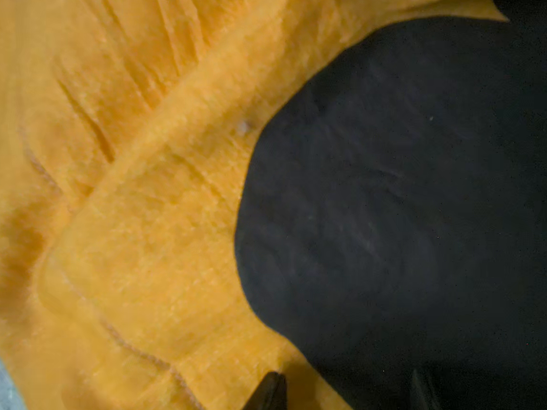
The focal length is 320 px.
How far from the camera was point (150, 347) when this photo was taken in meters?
0.109

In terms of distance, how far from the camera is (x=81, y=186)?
11.4 centimetres

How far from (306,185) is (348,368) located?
5.2 centimetres

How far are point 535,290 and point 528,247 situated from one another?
0.035 ft

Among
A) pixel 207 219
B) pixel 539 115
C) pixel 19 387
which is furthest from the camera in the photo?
pixel 19 387

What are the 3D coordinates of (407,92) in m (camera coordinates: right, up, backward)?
(0.037, 0.029, -0.084)

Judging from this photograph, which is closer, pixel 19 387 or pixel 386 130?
pixel 386 130

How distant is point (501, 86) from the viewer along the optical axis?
0.251ft

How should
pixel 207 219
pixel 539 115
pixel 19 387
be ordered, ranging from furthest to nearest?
pixel 19 387, pixel 207 219, pixel 539 115

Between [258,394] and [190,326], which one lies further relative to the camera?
[190,326]

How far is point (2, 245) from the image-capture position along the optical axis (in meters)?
0.123

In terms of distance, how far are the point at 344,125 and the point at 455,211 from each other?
1.51 inches

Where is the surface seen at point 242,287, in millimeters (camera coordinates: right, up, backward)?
(-8, -23, -99)

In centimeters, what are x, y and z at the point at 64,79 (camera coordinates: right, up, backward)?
(-6.1, 3.5, -11.2)

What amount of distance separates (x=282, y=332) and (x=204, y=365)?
2.6 cm

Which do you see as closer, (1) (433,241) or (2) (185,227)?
(1) (433,241)

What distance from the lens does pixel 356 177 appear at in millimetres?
88

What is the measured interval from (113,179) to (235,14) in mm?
58

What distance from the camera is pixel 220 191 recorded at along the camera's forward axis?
10.2cm

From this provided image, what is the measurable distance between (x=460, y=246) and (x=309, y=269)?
42 millimetres

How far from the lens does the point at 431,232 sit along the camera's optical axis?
0.080 metres

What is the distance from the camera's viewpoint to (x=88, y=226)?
0.111m

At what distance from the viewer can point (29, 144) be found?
0.117m
